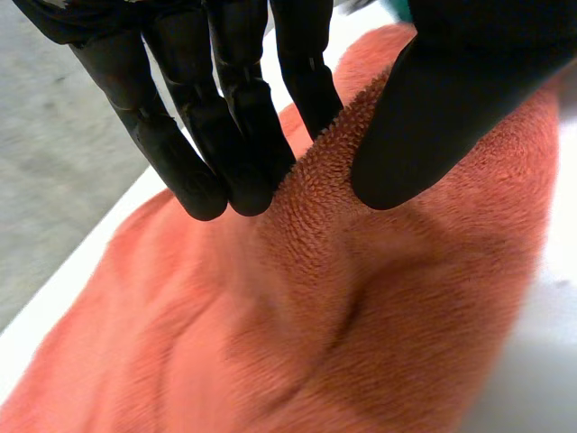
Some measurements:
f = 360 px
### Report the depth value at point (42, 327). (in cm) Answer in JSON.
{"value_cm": 38.4}

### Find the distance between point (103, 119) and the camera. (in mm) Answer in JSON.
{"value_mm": 533}

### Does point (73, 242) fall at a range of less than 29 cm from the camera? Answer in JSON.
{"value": false}

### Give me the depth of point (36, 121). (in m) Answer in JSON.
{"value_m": 0.477}

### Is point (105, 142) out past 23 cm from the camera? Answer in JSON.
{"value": true}

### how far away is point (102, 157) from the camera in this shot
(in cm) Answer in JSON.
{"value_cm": 53.3}

